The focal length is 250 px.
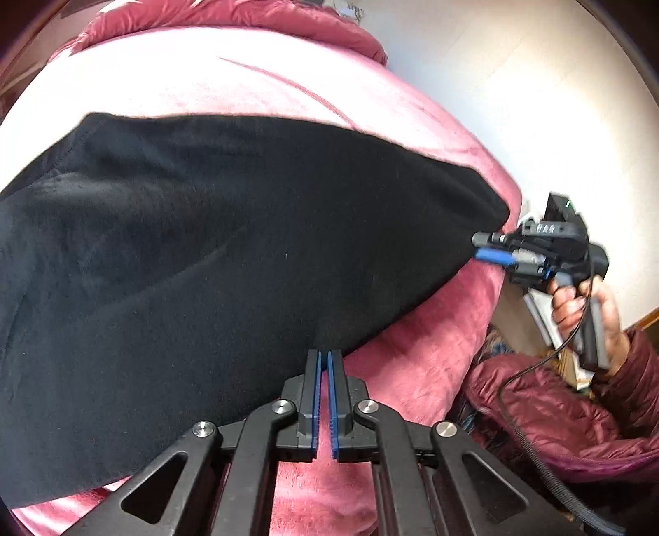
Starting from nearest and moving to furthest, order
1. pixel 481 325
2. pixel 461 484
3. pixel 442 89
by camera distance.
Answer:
pixel 461 484, pixel 481 325, pixel 442 89

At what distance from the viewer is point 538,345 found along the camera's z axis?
1438mm

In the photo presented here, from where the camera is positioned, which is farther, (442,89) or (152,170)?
(442,89)

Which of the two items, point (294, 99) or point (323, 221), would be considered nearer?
point (323, 221)

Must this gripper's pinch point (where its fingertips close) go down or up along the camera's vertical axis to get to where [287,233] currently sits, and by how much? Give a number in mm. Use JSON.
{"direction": "up", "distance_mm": 68}

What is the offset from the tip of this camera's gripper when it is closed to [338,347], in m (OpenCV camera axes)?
(0.009, 0.000, 0.014)

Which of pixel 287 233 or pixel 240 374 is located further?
pixel 287 233

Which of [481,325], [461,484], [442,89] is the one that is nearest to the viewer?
[461,484]

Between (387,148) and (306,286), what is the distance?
0.188 metres

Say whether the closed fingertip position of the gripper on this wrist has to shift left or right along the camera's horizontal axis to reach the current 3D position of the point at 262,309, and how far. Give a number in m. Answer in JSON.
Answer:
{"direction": "left", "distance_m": 0.032}

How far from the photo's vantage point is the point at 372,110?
0.363 m

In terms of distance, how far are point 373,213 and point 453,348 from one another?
0.144 m

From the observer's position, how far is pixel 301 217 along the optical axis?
16.4 cm

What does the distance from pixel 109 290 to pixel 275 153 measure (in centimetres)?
14.7

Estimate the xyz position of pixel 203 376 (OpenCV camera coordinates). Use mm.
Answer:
(-57, 42, 106)

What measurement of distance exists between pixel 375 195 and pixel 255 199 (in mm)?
102

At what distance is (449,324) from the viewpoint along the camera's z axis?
0.735 ft

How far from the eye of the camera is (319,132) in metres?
0.196

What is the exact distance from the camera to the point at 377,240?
7.36 inches

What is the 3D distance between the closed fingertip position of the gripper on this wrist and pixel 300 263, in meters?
0.056

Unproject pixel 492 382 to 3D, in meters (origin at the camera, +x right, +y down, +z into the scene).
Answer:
(0.170, 0.096, 0.202)

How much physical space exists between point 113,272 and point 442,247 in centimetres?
25.6

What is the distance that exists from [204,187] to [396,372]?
18.4 cm

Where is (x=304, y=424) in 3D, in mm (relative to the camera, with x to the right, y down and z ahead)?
(-6, 43, 71)

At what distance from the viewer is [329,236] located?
0.168 m

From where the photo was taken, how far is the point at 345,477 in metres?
0.125

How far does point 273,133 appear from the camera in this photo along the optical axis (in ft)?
0.574
